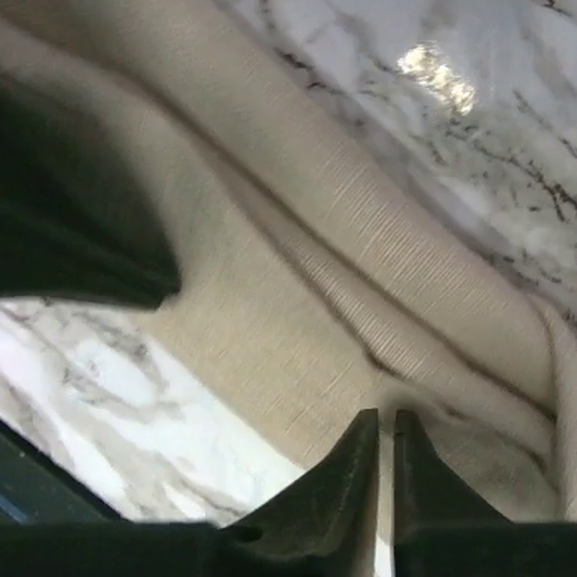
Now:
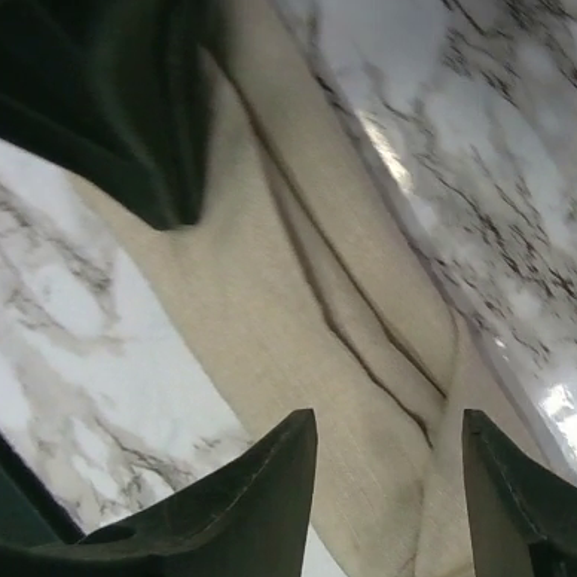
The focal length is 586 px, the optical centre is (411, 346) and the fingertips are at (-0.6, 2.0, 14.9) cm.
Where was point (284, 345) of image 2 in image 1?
[344, 390]
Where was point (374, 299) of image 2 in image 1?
[424, 317]
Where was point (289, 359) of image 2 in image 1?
[353, 404]
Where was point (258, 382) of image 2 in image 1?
[325, 433]
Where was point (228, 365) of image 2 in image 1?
[284, 423]
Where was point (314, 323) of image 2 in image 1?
[360, 361]
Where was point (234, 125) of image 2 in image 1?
[180, 155]
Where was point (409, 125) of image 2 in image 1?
[419, 85]
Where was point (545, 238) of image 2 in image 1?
out of view
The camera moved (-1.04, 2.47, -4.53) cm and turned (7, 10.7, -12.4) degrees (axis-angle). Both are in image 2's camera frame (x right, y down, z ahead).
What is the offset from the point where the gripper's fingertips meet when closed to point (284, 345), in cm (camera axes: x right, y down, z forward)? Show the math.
Match in image 1: (344, 390)
Lens distortion: small
Without the rotation = (344, 390) rotated by (-7, -10.7, 12.4) degrees = (212, 437)
Disparity in y = 437 - 345 = 92 px
Pixels from centre = 437 - 346 = 91 px
Depth = (focal length * move down - pixels from centre * move ahead) / disparity = (586 * 2.47 - 91 * (-4.53)) / 92 = (1447.42 - (-412.23)) / 92 = 1859.65 / 92 = 20.2 cm
Right of the camera = (x - centre x) * depth / focal length = (284 - 411) * 20.2 / 586 = -4.4 cm
Down from the camera = (y - centre y) * depth / focal length = (345 - 346) * 20.2 / 586 = 0.0 cm
Offset = (right, down, depth) - fingertips = (-4.4, 0.0, 20.2) - (-0.6, 2.0, 14.9) = (-3.8, -2.0, 5.3) cm
Would closing now pinch that exact spot? no
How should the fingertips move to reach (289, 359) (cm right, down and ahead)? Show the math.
Match in image 1: (353, 404)
Lens distortion: small
Without the rotation = (353, 404) rotated by (-7, -10.7, 12.4) degrees = (218, 454)
Disparity in y = 454 - 359 = 95 px
Pixels from centre = 454 - 346 = 108 px
Depth = (focal length * move down - pixels from centre * move ahead) / disparity = (586 * 2.47 - 108 * (-4.53)) / 95 = (1447.42 - (-489.24)) / 95 = 1936.66 / 95 = 20.4 cm
Right of the camera = (x - centre x) * depth / focal length = (289 - 411) * 20.4 / 586 = -4.2 cm
Down from the camera = (y - centre y) * depth / focal length = (359 - 346) * 20.4 / 586 = 0.5 cm
Offset = (right, down, depth) - fingertips = (-4.2, 0.5, 20.4) - (-0.6, 2.0, 14.9) = (-3.6, -1.5, 5.5) cm
Would closing now pinch that exact spot? no
